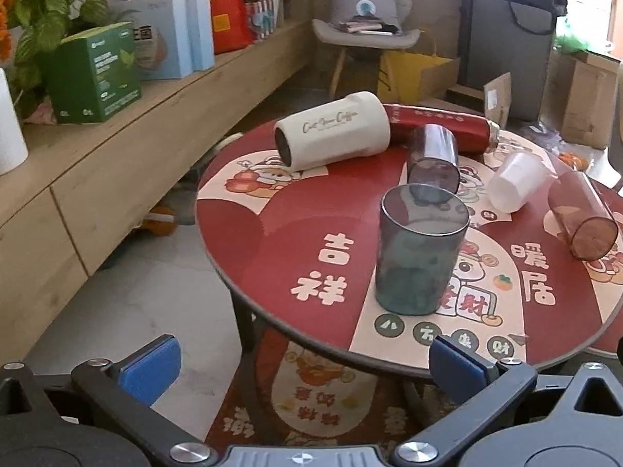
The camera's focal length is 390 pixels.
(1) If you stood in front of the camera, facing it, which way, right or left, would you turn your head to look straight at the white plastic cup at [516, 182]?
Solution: left
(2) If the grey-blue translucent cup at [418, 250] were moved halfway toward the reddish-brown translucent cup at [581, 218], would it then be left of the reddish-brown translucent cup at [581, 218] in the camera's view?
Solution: yes
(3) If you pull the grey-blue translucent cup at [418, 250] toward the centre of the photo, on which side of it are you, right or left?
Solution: left
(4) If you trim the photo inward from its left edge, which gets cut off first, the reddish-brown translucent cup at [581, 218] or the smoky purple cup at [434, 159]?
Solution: the smoky purple cup
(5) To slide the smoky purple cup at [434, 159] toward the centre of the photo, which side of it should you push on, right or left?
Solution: right
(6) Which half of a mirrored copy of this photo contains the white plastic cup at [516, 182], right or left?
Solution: left
